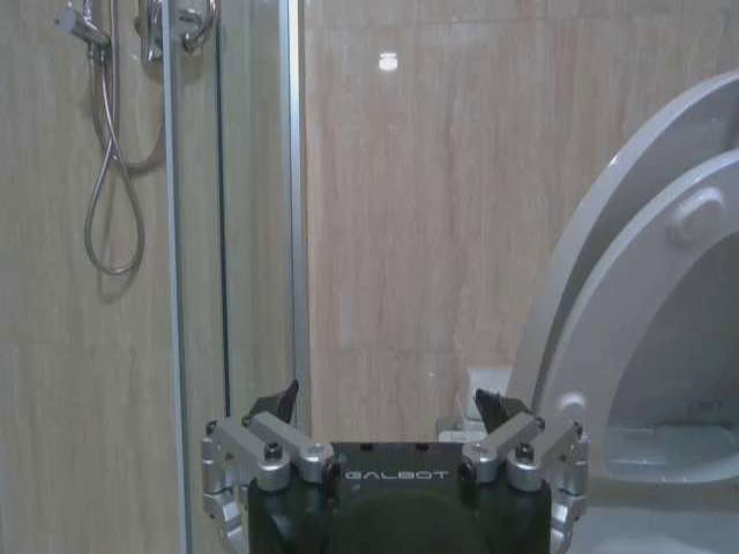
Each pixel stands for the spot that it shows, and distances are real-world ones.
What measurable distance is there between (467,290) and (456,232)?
10.6 cm

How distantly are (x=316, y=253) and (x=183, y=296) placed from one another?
464 mm

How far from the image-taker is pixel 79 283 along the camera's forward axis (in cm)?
97.4

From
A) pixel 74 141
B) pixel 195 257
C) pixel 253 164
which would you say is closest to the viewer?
pixel 195 257

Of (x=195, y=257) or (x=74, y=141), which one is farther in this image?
(x=74, y=141)

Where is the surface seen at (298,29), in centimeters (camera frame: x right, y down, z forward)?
(-16.9, -44.9, 87.4)

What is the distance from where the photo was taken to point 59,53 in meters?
0.963

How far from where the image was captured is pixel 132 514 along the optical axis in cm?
97.4

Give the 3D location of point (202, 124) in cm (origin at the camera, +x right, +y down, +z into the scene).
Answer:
(-23.1, -16.6, 51.3)

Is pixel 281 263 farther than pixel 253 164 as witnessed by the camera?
Yes

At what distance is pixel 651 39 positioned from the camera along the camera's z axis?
0.852 metres

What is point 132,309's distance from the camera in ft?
3.166

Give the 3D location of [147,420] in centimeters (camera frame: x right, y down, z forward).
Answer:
(-57.9, 26.5, 96.8)

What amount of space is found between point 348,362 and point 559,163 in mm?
612

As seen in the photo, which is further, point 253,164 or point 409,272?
point 409,272

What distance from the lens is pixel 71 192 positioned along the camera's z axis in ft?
3.175

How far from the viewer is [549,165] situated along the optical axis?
2.866 feet

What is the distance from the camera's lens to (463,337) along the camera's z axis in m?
0.882

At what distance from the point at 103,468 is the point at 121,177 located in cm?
57.1

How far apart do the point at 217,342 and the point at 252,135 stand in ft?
0.969

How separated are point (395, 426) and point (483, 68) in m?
0.671

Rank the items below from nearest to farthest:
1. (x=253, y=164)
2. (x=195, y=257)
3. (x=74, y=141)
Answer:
(x=195, y=257) < (x=253, y=164) < (x=74, y=141)

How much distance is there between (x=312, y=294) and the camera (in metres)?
0.903
